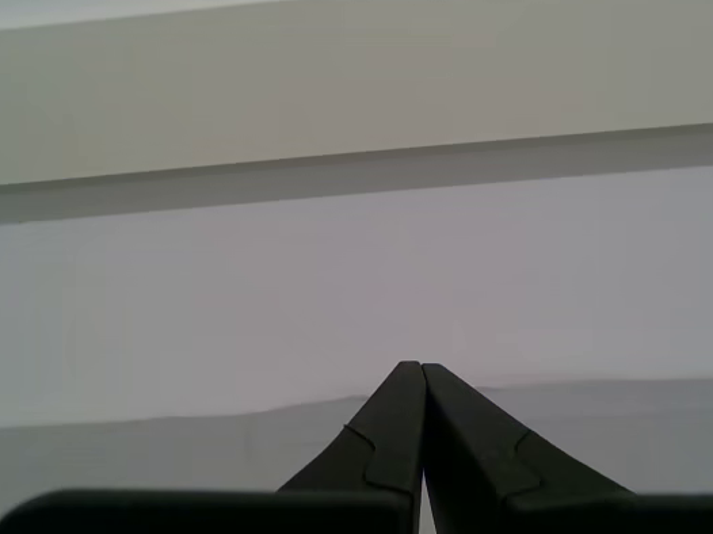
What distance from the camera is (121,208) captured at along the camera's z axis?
0.511 m

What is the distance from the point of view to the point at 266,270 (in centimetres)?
51.9

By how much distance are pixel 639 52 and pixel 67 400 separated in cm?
65.1

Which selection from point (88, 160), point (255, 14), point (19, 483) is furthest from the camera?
point (19, 483)

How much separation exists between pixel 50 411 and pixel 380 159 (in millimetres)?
469

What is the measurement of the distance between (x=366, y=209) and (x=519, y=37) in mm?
191

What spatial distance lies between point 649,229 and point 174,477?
515mm

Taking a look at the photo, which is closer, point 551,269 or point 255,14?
point 255,14

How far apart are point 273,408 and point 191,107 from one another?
32.0 cm

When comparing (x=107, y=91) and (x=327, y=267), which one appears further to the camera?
(x=327, y=267)

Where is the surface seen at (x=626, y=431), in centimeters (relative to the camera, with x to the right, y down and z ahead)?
(26.5, 16.2, 49.6)

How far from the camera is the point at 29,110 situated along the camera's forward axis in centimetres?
43.9

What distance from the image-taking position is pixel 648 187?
0.462 metres

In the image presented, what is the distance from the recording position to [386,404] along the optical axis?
83 mm

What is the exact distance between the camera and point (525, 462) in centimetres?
6.3

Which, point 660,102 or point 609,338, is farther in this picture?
point 609,338

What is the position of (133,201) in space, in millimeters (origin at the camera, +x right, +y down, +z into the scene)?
(-212, -62, 508)

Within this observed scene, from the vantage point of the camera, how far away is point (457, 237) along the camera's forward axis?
1.614 feet

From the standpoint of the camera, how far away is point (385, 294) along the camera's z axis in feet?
1.693

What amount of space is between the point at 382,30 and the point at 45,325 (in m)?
0.455

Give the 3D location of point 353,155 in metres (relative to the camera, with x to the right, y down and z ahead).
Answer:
(-0.003, -0.095, 0.450)

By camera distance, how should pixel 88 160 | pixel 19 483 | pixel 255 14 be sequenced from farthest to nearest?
1. pixel 19 483
2. pixel 88 160
3. pixel 255 14

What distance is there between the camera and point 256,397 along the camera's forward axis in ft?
1.867
